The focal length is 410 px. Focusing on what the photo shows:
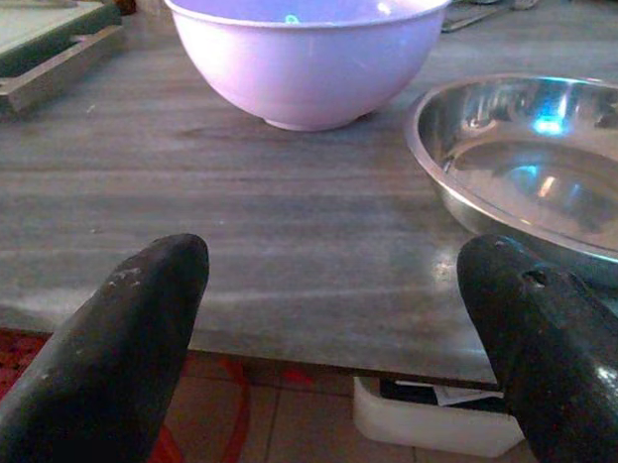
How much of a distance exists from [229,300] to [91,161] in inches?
4.74

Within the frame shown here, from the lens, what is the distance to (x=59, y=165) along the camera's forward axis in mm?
196

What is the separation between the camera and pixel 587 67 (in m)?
0.286

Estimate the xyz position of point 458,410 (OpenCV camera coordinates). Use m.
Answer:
(0.223, 0.266, 0.580)

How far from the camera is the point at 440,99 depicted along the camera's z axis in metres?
0.182

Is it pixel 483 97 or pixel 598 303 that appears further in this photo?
pixel 483 97

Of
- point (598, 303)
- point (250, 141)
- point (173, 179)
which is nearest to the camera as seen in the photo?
point (598, 303)

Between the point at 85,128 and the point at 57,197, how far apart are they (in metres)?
0.066

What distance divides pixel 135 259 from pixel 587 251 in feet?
0.380

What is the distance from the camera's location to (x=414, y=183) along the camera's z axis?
179 millimetres

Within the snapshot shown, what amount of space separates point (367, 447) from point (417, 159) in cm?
72.3

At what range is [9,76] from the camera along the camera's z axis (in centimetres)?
25.6

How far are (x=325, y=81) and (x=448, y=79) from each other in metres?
0.141

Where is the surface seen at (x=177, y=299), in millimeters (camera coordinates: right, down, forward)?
(-27, 14, 81)

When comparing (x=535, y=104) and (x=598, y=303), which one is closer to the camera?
(x=598, y=303)

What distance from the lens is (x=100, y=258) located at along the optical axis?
0.148 metres

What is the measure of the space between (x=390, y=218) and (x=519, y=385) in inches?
3.77

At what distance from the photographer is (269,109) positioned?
0.189 m

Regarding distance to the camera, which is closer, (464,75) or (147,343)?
(147,343)

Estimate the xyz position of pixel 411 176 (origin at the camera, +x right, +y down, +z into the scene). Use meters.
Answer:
(0.048, -0.025, 0.183)

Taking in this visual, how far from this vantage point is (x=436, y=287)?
0.444 ft

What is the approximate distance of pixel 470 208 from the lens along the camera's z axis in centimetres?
12.5

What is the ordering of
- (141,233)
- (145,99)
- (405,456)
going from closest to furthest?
(141,233)
(145,99)
(405,456)
